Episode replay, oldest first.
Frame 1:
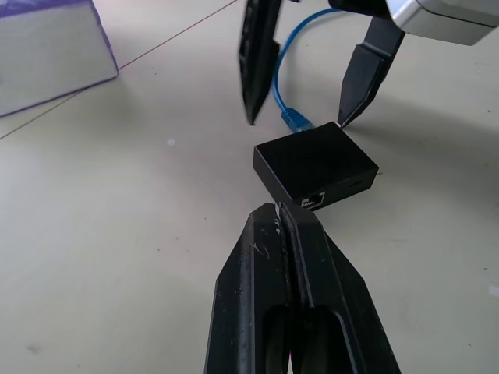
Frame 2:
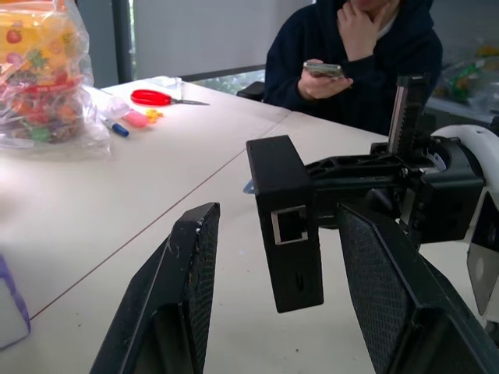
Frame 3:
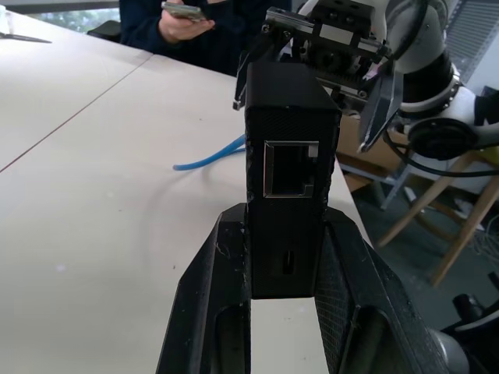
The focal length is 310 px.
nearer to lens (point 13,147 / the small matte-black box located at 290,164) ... the small matte-black box located at 290,164
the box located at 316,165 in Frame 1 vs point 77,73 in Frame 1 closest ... the box located at 316,165 in Frame 1
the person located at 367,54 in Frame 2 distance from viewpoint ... 0.708 metres
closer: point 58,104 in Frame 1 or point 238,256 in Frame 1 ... point 238,256 in Frame 1
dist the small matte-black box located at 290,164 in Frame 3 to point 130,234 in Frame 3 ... 0.213 metres
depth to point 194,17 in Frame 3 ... 0.578 metres
